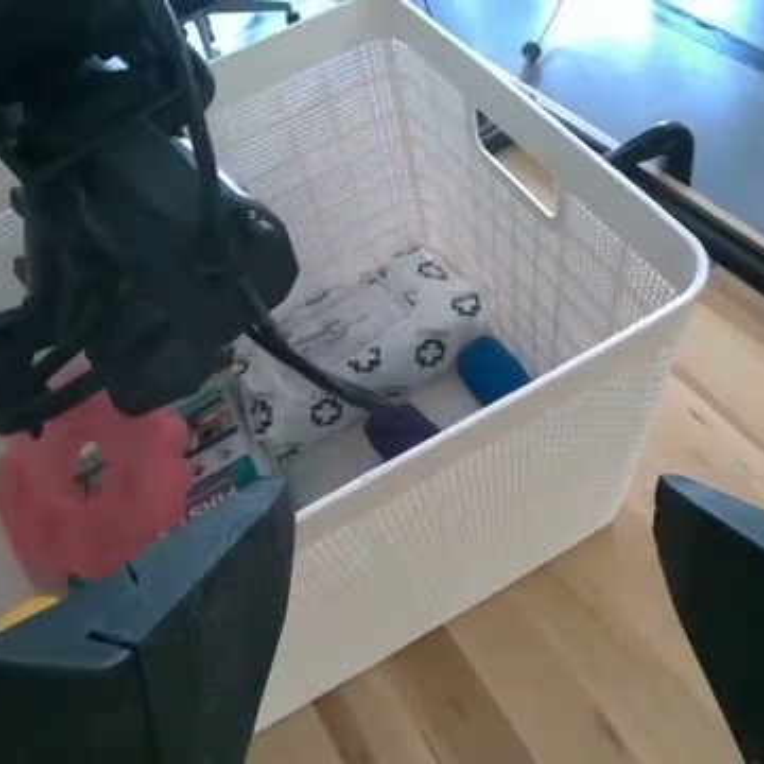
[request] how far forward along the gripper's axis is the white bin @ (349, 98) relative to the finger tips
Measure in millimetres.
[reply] The white bin @ (349, 98) is 383 millimetres ahead.
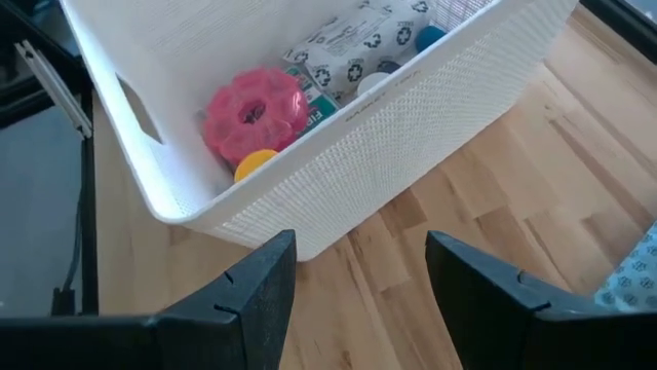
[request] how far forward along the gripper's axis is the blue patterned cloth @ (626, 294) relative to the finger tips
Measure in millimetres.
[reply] The blue patterned cloth @ (626, 294) is 135 millimetres ahead.
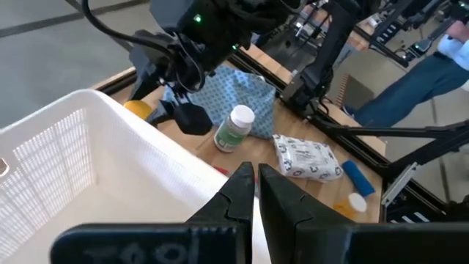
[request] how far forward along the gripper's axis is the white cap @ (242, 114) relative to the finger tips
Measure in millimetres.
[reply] The white cap @ (242, 114) is 391 millimetres ahead.
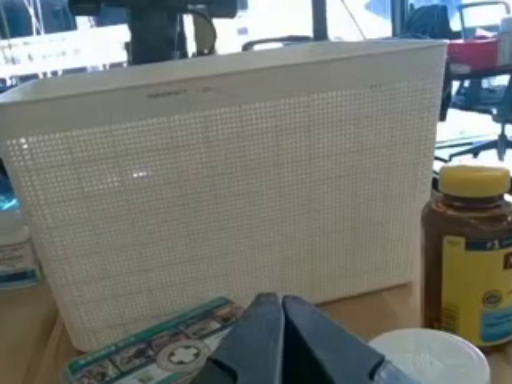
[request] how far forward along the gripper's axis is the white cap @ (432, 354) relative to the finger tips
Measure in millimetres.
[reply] The white cap @ (432, 354) is 82 millimetres ahead.
